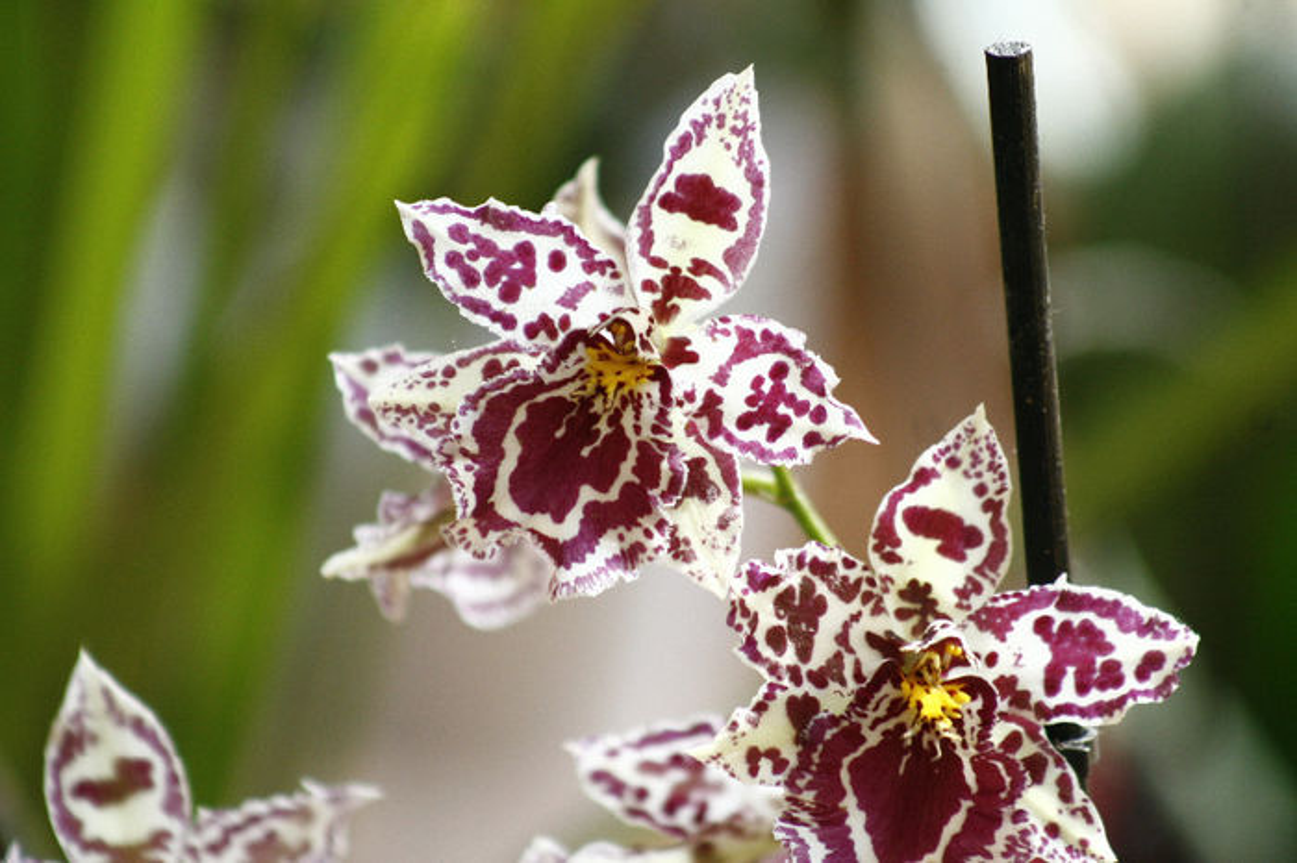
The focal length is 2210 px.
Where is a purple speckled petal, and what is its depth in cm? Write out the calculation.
Pixel: (569, 467)
Opposite edges: (443, 452), (684, 475)
Span in the image = sqrt((684 - 443)**2 + (475 - 452)**2) = 242 px
True span ~ 3.1 cm
Distance from the camera = focal length * true span / span in the image = 2210 * 3.1 / 242 = 28.3 cm
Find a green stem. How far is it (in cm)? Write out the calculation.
Pixel: (790, 500)
Opposite edges: (745, 473), (840, 545)
Span in the image = sqrt((840 - 745)**2 + (545 - 473)**2) = 119 px
True span ~ 1.6 cm
Distance from the camera = focal length * true span / span in the image = 2210 * 1.6 / 119 = 29.7 cm
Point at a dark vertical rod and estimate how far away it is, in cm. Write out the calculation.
Pixel: (1031, 332)
Opposite edges: (1003, 43), (1081, 776)
Span in the image = sqrt((1081 - 1003)**2 + (776 - 43)**2) = 737 px
True span ~ 8.9 cm
Distance from the camera = focal length * true span / span in the image = 2210 * 8.9 / 737 = 26.7 cm
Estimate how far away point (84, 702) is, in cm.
33.2
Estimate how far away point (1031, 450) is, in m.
0.269
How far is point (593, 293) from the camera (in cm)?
28.8
